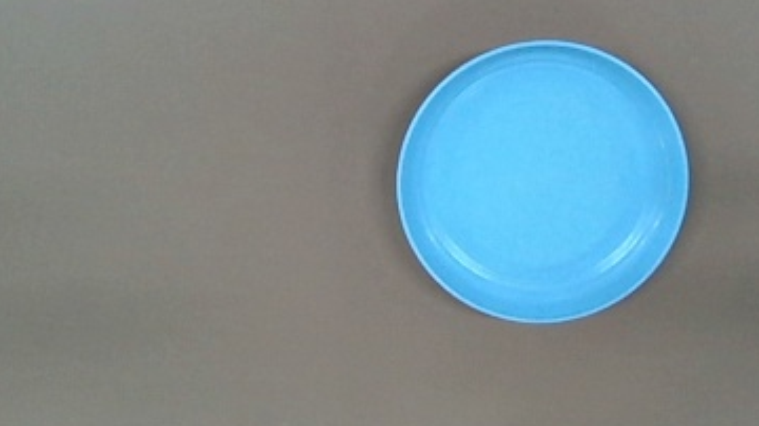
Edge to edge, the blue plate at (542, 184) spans 7.9 inches.
